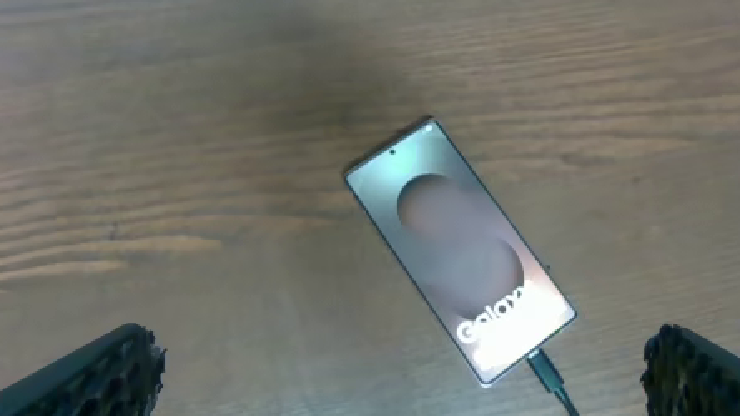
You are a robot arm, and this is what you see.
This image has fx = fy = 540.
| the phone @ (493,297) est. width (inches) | 3 |
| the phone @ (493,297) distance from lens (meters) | 0.34 |
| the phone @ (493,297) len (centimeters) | 16 |
